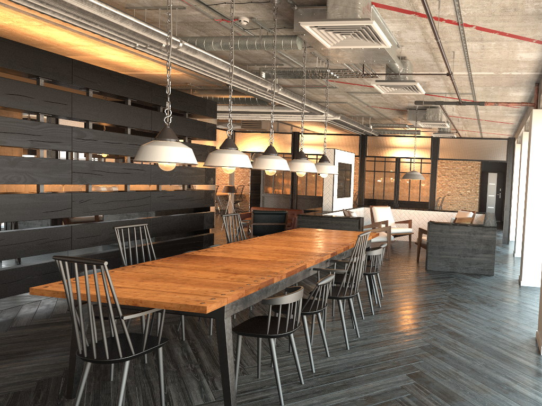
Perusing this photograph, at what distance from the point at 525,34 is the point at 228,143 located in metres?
3.16

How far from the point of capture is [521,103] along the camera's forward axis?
5.91 m

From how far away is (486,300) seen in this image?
5.16m

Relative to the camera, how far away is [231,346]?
2872 mm

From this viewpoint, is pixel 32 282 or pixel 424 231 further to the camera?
pixel 424 231

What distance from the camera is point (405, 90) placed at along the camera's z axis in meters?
5.62

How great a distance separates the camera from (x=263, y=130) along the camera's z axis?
13006 millimetres

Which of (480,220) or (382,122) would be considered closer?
(480,220)

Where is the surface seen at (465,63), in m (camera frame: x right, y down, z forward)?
(2.46, -1.85, 5.36)

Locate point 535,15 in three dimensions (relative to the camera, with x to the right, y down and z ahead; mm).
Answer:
(2344, -1744, 3564)

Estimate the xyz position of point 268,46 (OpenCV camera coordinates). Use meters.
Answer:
(-0.01, -1.64, 4.87)

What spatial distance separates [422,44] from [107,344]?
4.17 m

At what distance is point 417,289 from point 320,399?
10.7 ft

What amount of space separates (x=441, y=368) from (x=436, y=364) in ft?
0.29

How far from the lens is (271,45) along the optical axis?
15.9ft

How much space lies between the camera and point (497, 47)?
456cm

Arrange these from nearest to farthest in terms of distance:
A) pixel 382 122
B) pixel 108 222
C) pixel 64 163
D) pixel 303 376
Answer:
pixel 303 376 → pixel 64 163 → pixel 108 222 → pixel 382 122

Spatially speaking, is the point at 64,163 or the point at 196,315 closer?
the point at 196,315

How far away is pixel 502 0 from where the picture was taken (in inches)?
133

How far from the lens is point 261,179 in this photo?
14.5 meters

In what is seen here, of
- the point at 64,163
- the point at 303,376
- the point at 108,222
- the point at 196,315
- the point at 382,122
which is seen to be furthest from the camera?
the point at 382,122

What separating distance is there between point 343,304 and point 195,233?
12.6 ft

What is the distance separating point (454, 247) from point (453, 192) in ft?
29.7
